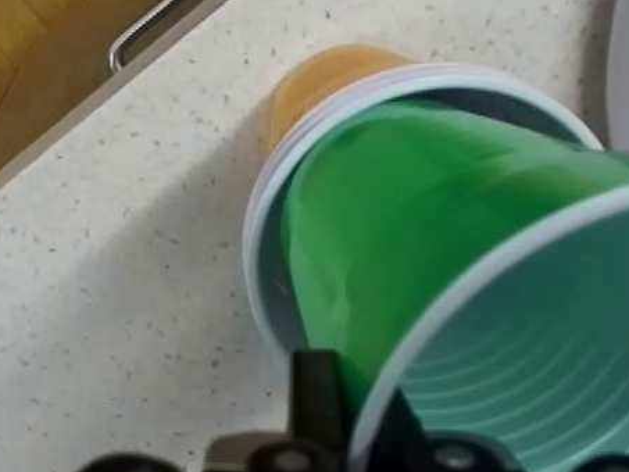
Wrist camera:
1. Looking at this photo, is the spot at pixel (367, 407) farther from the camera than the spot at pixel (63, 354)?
Nope
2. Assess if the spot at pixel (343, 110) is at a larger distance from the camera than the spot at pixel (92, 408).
Nope
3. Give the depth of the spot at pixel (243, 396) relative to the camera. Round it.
16 inches
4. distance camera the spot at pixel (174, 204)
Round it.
15 inches
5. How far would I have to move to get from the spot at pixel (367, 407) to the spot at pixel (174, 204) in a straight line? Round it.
10 inches
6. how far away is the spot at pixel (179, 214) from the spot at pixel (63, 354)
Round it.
3 inches
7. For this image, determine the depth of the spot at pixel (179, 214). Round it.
15 inches
